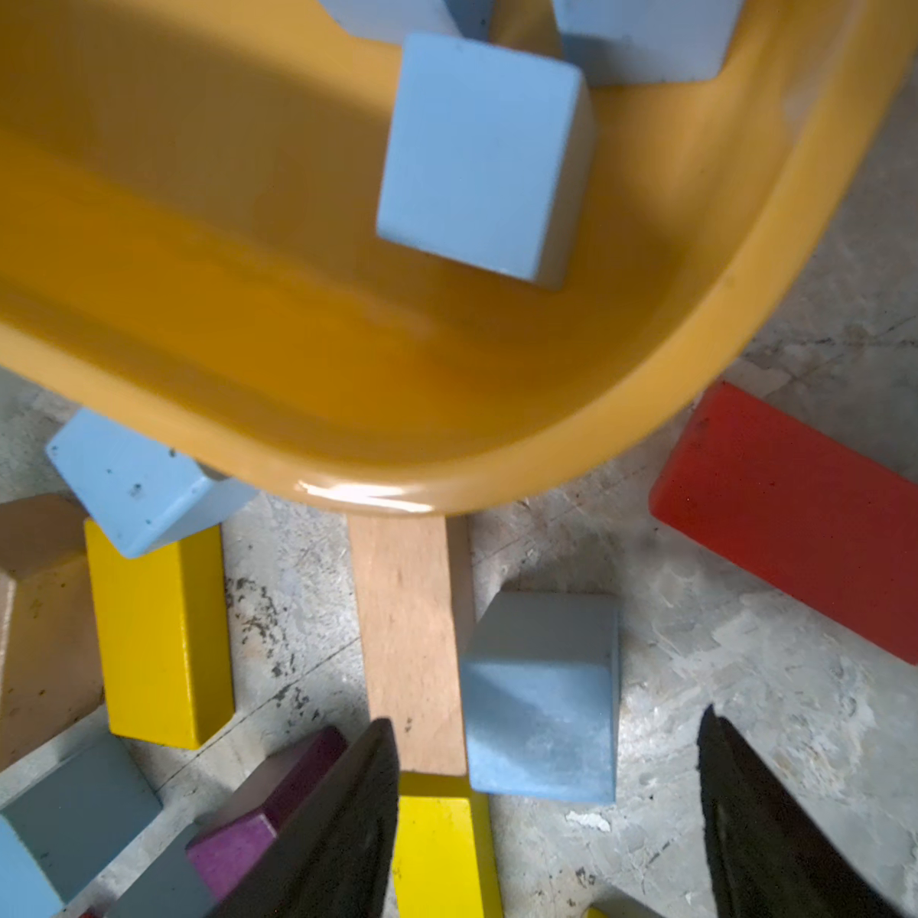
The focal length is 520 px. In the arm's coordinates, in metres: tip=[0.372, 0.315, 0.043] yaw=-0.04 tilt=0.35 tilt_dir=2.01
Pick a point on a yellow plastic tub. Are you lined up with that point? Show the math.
Yellow plastic tub: at (88, 180)
Spot straight below the gripper: (545, 724)
Offset right in the image: about -0.116 m
Offset up in the image: about 0.106 m
Image right, in the arm's axes = (cos(yaw), sin(yaw)) = (cos(-0.04), sin(-0.04)) = (0.999, -0.040)
Image up, in the arm's axes = (-sin(yaw), cos(yaw)) = (0.040, 0.999)
Move = offset right * image right + offset up * image up = -0.116 * (0.999, -0.040) + 0.106 * (0.040, 0.999) = (-0.112, 0.111) m
New position = tip + move = (0.372, 0.315) + (-0.112, 0.111) = (0.260, 0.426) m
Distance to move = sqrt((-0.112)^2 + 0.111^2) = 0.158 m
Lined up (within 0.02 m)? 0.158 >= 0.02, so no
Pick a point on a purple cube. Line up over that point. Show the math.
Purple cube: at (241, 833)
Spot straight below the gripper: (545, 724)
Offset right in the image: about -0.073 m
Offset up in the image: about -0.036 m
Image right, in the arm's axes = (cos(yaw), sin(yaw)) = (cos(-0.04), sin(-0.04)) = (0.999, -0.040)
Image up, in the arm's axes = (-sin(yaw), cos(yaw)) = (0.040, 0.999)
Move = offset right * image right + offset up * image up = -0.073 * (0.999, -0.040) + (-0.036) * (0.040, 0.999) = (-0.074, -0.033) m
New position = tip + move = (0.372, 0.315) + (-0.074, -0.033) = (0.298, 0.282) m
Distance to move = sqrt((-0.074)^2 + (-0.033)^2) = 0.081 m
Lined up already (within 0.02 m)? 0.081 >= 0.02, so no
